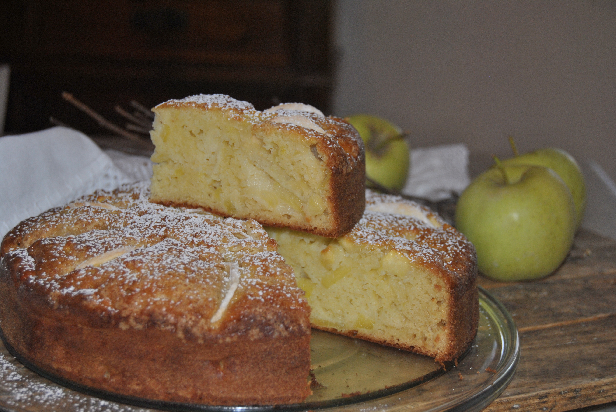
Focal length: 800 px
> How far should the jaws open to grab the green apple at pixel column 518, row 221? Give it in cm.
The green apple at pixel column 518, row 221 is approximately 7.3 cm in width.
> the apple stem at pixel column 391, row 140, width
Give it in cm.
The width of the apple stem at pixel column 391, row 140 is 0.3 cm.
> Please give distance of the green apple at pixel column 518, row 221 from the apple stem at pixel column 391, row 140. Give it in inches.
The estimated distance from the apple stem at pixel column 391, row 140 to the green apple at pixel column 518, row 221 is 6.2 in.
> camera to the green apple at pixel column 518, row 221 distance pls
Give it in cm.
From the lens, the green apple at pixel column 518, row 221 is about 47.9 cm away.
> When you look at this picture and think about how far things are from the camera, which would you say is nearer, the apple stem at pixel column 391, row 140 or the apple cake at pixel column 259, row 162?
Out of the apple stem at pixel column 391, row 140 and the apple cake at pixel column 259, row 162, closest to the camera is the apple cake.
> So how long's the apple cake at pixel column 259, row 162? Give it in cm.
The longest visible dimension of the apple cake at pixel column 259, row 162 is 11.5 cm.
